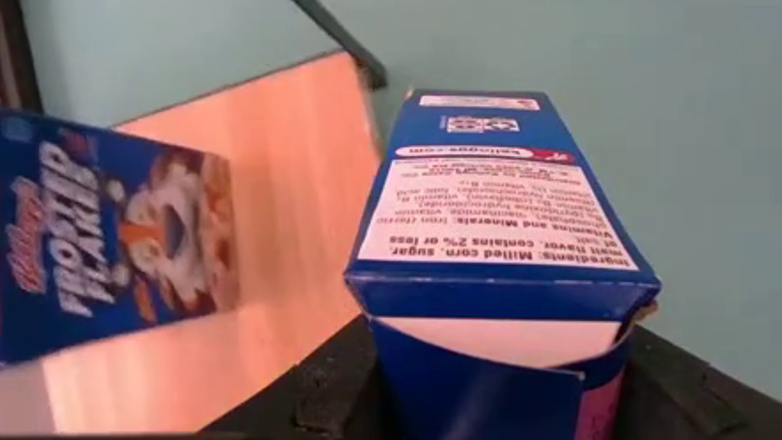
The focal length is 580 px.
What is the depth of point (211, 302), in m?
0.242
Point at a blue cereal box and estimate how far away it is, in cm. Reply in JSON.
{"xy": [502, 279], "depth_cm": 7.1}
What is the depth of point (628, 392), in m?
0.076
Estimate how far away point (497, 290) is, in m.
0.071
